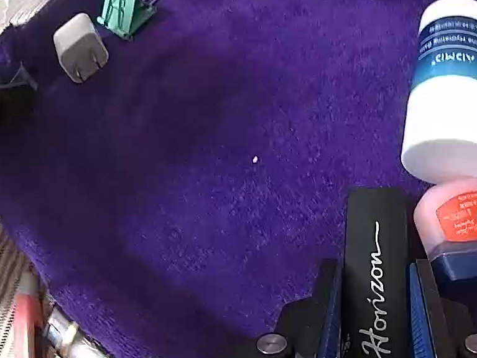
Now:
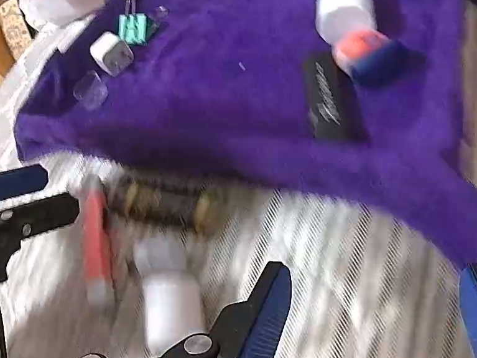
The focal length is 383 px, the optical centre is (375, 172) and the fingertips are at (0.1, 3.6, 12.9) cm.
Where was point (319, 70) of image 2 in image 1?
[378, 238]
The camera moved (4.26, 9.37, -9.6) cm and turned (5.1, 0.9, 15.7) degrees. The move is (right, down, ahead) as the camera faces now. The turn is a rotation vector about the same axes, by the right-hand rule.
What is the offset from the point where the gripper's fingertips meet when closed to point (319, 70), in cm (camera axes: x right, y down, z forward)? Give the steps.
Match in image 1: (378, 238)
Lens distortion: small
Without the rotation = (378, 238) rotated by (-5.1, -0.9, -15.7) degrees = (395, 271)
Disparity in y = 271 - 70 = 201 px
Pixels from centre = 271 - 172 = 99 px
Depth = (focal length * move down - pixels from centre * move ahead) / disparity = (383 * 9.37 - 99 * (-9.6)) / 201 = (3588.71 - (-950.4)) / 201 = 4539.11 / 201 = 22.6 cm
Right of the camera ~ -3.4 cm
Down from the camera ~ -6.2 cm
From the fingertips = (right, down, depth) - fingertips = (-3.4, -6.2, 22.6) - (0.1, 3.6, 12.9) = (-3.5, -9.8, 9.7) cm
Is that point where the fingertips would close? no
